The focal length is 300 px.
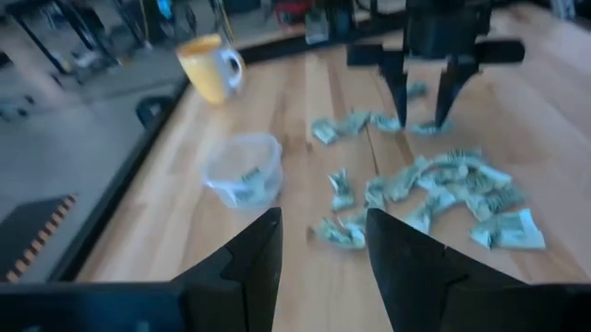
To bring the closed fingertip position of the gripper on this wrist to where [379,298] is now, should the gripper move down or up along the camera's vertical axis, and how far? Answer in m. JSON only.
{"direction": "down", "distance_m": 0.089}

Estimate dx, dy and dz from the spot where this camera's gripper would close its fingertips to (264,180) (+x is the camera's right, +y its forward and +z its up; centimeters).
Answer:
(-4.6, 20.9, 0.7)

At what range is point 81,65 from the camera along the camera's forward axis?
3773mm

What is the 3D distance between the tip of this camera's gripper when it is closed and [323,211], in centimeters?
22.1

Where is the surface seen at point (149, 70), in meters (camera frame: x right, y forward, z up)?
(-1.780, 3.543, 1.178)

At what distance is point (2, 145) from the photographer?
116.12 inches

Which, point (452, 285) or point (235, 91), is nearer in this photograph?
point (452, 285)

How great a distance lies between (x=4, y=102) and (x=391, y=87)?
17.105 ft

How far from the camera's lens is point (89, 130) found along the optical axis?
275.6 cm

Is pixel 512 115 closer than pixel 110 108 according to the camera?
Yes

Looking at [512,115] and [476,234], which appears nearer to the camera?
[476,234]

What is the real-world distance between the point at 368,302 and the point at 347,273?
31 millimetres

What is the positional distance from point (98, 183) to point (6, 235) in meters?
0.55

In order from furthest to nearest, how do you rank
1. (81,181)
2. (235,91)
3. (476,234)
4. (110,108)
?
(110,108), (81,181), (235,91), (476,234)

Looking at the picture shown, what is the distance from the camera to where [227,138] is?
48.1 cm

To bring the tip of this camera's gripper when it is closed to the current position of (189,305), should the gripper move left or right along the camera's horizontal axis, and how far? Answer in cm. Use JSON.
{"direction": "left", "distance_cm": 2.3}

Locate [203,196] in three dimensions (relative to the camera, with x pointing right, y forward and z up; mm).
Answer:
(-125, 393, -36)

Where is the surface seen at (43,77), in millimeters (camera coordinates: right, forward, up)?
(-3567, 4146, 1294)

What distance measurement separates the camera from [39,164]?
250.3 centimetres

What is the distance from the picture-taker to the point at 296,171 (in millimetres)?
385

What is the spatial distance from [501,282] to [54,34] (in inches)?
212.72

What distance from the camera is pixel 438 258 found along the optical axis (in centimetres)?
6.8

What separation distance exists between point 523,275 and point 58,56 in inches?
197.89

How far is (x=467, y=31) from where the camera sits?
275 millimetres

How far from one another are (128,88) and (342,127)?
140.77 inches

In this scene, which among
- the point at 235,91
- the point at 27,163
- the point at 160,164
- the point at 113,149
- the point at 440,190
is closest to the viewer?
the point at 440,190

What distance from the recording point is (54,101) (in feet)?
11.55
